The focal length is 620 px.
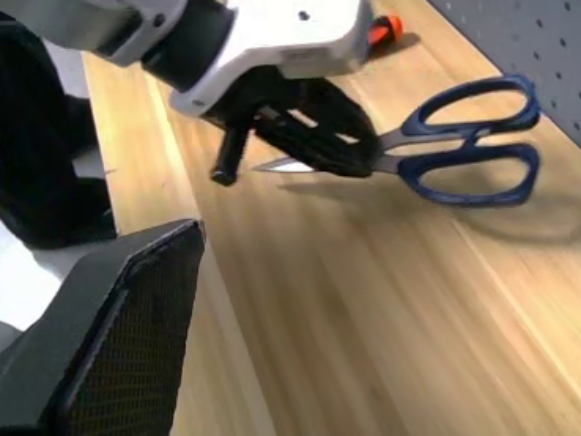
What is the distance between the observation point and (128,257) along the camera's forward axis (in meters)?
0.08

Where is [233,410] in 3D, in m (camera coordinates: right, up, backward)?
(-0.027, -0.092, -0.306)

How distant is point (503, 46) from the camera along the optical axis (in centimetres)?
42.0

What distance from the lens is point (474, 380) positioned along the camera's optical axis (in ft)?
0.94

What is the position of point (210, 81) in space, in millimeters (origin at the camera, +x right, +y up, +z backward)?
(-37, 64, -292)

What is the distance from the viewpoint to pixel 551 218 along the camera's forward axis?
1.116 ft

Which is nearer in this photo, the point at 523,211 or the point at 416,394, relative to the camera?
the point at 416,394

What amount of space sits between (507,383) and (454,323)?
0.04 m

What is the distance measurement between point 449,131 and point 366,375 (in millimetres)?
143

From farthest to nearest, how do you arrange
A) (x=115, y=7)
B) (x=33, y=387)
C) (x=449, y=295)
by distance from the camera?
(x=449, y=295), (x=115, y=7), (x=33, y=387)

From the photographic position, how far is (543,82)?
385 mm

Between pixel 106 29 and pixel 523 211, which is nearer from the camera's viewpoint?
pixel 106 29

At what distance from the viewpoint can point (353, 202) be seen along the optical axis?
14.97 inches

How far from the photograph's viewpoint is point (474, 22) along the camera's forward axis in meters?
0.45

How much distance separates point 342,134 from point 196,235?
0.828 feet

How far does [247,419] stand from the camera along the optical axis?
30.1 centimetres

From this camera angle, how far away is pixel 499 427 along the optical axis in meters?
0.27

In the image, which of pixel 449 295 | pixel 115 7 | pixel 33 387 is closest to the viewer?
pixel 33 387

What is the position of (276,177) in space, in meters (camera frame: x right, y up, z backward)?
(-0.009, 0.027, -0.409)

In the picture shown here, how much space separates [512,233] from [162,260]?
0.951 ft

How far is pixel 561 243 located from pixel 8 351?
31.3 centimetres

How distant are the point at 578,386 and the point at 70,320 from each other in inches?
10.38

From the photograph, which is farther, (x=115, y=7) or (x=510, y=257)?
(x=510, y=257)
